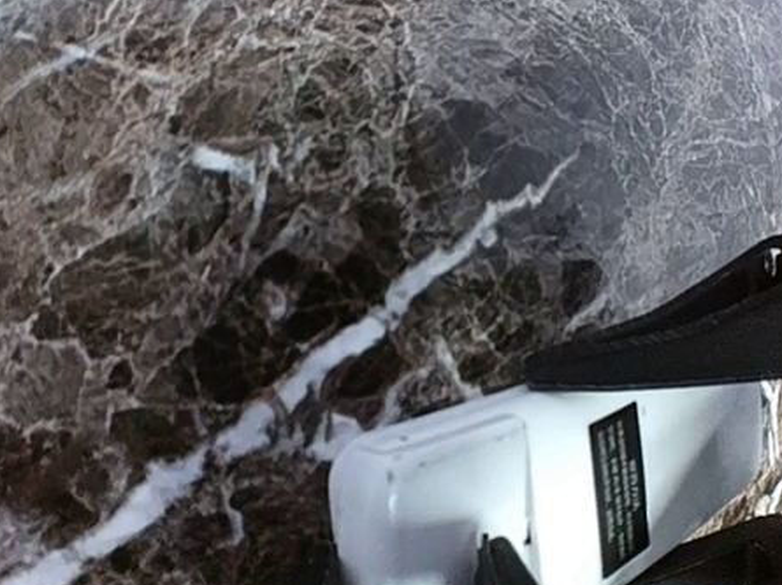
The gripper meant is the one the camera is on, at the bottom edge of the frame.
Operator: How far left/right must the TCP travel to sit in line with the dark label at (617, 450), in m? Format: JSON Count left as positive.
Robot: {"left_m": -0.043}
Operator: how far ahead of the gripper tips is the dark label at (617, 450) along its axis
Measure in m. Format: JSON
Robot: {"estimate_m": 0.026}
